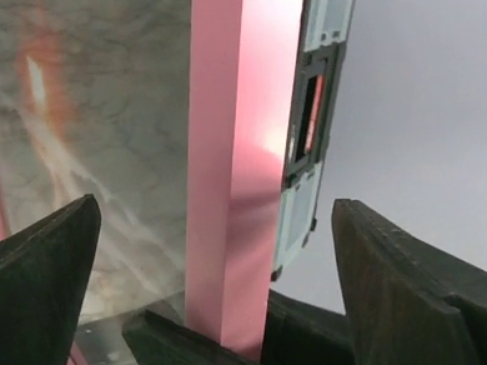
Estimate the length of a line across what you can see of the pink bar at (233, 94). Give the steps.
Physical span ≈ 2.7 cm
Opposite edges: (191, 90), (290, 101)
Span in pixels = sqrt((290 - 191)^2 + (101 - 90)^2) = 100 px
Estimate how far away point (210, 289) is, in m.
0.150
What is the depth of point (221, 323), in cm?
15.4
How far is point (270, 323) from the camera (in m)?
0.181
